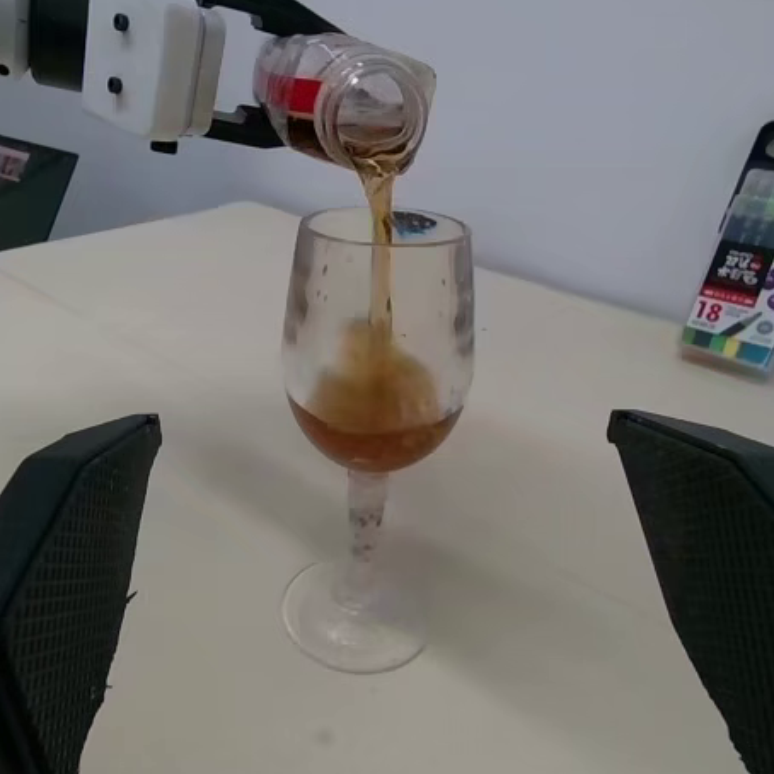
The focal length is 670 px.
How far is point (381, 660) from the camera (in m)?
0.271
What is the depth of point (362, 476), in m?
0.255
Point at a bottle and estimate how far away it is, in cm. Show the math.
Location: (345, 99)
Edges: (320, 157), (358, 42)
Span in the image = √((358 − 320)² + (157 − 42)²) = 121 px
True span ≈ 4.0 cm
Depth = focal length × true span ÷ span in the image = 670 × 4.0 ÷ 121 = 22.1 cm
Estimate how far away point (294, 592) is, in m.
0.302
